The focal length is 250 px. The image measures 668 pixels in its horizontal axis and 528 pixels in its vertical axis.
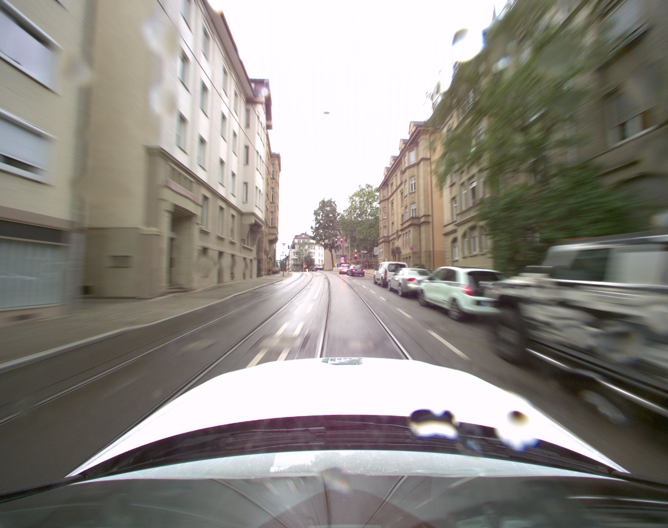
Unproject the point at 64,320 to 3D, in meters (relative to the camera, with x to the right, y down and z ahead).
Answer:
(-7.32, 1.51, 6.67)

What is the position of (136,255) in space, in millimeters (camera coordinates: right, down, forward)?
(-8773, -301, 10850)

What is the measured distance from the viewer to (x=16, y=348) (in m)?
4.39

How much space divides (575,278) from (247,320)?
6.84 meters

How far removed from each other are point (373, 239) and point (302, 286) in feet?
172

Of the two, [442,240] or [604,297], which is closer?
[604,297]

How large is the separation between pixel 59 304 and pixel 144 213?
16.2ft

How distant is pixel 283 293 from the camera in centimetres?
1336

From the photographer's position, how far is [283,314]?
7.51 metres

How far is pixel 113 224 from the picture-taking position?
1098 centimetres

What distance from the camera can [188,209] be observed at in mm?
12891

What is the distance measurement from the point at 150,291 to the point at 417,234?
26.2 m

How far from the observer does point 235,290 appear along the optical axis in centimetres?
1345

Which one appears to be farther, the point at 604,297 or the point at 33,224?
the point at 33,224

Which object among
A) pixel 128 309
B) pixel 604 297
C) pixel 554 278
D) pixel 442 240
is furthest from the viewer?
pixel 442 240

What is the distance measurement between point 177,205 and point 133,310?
5.90m

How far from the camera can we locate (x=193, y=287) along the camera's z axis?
13604 mm

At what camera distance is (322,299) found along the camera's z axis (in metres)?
10.6

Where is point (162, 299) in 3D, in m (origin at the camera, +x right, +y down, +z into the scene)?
(-7.39, 1.52, 10.47)

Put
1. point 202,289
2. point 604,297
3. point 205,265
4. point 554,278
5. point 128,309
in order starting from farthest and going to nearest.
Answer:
point 205,265 > point 202,289 > point 128,309 > point 554,278 > point 604,297

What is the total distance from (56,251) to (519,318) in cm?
1151

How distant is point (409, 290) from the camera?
11.6m
